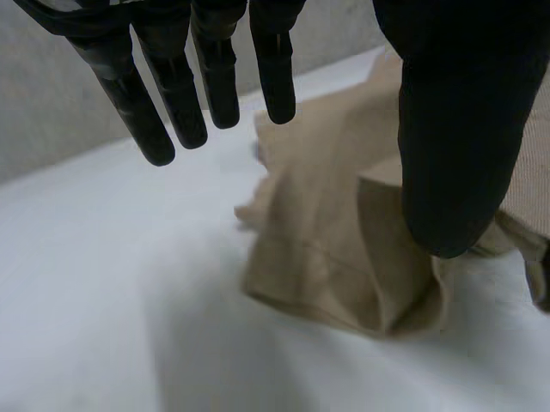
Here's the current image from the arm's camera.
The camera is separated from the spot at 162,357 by 0.20 meters.
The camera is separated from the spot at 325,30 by 0.79 meters.
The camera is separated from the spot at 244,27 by 0.71 meters.
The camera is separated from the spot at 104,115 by 0.66 meters.
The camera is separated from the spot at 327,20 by 0.78 meters.
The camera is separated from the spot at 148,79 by 0.66 meters.
